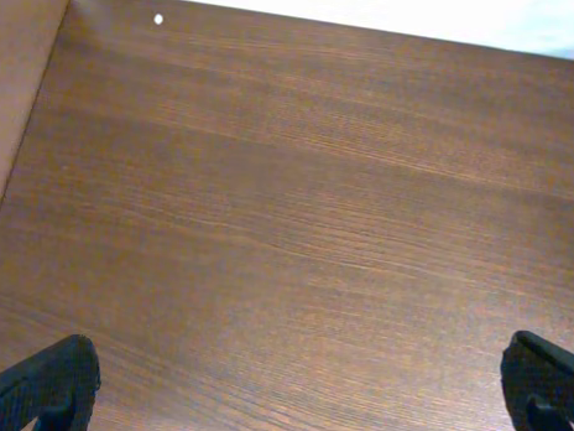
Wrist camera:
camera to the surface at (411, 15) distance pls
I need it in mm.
390mm

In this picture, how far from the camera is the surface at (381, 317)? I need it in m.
0.370m

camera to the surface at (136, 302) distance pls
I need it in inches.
15.5in

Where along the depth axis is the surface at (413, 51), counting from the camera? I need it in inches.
16.3in

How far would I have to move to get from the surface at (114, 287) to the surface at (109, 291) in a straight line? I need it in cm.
0.6cm

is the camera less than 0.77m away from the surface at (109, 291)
yes

